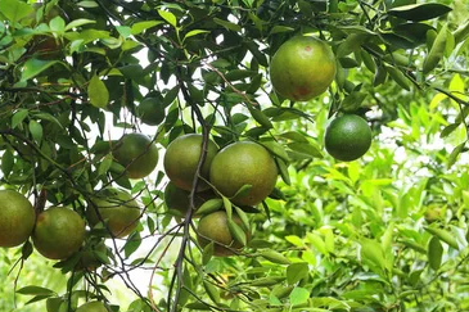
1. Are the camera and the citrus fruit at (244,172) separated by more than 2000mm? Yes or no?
no
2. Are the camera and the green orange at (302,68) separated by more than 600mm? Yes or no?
yes
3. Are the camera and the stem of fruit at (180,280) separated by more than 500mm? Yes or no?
yes
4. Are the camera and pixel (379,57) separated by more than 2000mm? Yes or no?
no
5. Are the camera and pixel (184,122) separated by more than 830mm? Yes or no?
yes
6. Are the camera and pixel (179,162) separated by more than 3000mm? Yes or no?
no
